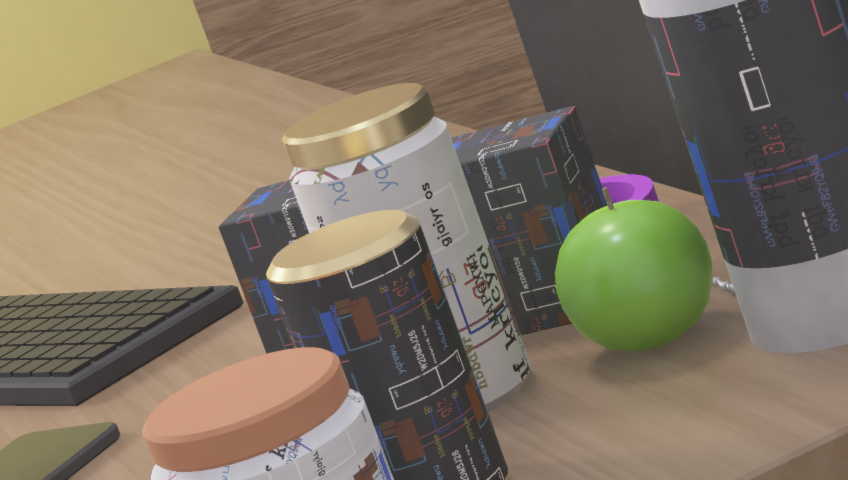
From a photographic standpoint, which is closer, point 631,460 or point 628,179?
point 631,460

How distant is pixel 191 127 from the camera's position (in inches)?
81.74

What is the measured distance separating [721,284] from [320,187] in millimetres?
207

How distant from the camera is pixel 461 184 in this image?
1.18m

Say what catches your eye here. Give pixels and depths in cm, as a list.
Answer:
- jar (267, 424): 96.0 cm

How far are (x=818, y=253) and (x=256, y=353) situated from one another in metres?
0.40

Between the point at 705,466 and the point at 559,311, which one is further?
the point at 559,311

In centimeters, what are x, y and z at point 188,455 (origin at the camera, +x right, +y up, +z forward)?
(-8.6, -7.9, 96.7)

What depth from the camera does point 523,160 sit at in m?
1.25

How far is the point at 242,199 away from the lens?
177.3 centimetres

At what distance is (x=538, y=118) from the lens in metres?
1.29

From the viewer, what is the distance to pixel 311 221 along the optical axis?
3.868 feet

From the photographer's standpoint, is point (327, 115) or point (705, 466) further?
point (327, 115)

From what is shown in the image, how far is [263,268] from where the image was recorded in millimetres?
1310

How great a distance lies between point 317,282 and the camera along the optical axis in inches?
41.15

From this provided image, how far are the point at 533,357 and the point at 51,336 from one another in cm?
38.7

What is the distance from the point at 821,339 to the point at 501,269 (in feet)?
0.67

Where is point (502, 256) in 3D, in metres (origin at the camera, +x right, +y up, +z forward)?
(0.038, -0.008, 1.270)
